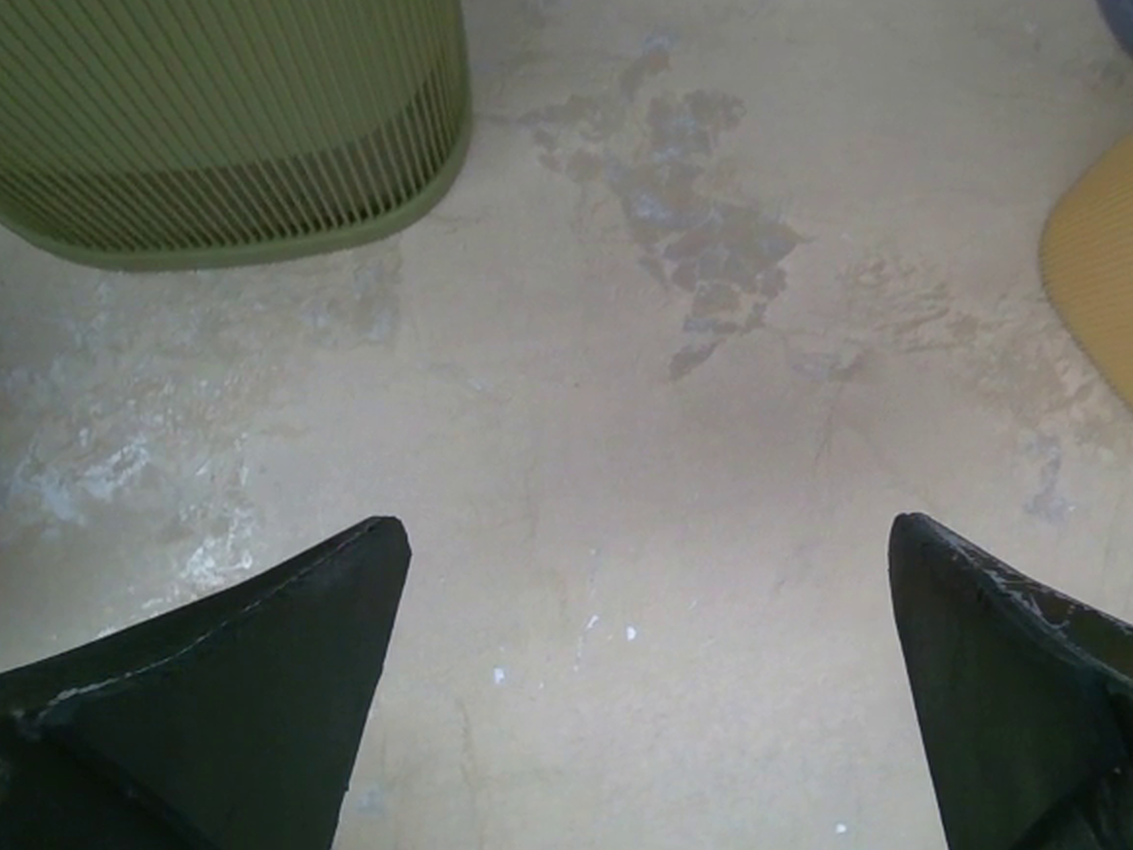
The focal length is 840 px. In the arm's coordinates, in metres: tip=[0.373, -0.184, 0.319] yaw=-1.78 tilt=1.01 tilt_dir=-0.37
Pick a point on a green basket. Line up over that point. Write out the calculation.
Green basket: at (178, 80)
Spot straight below the gripper: (529, 519)
Gap right in the image ≈ -0.130 m
Gap up in the image ≈ 0.140 m
Image right, in the arm's axes = (cos(yaw), sin(yaw)) = (cos(-1.78), sin(-1.78)) = (-0.208, -0.978)
Image up, in the arm's axes = (-sin(yaw), cos(yaw)) = (0.978, -0.208)
Move = gap right × image right + gap up × image up = -0.130 × (-0.208, -0.978) + 0.140 × (0.978, -0.208) = (0.164, 0.098) m
Target = tip + move = (0.373, -0.184) + (0.164, 0.098) = (0.537, -0.086) m
Length of the move = √(0.164² + 0.098²) = 0.191 m
Lined up before moving (within 0.02 m)? 0.191 ≥ 0.02, so no
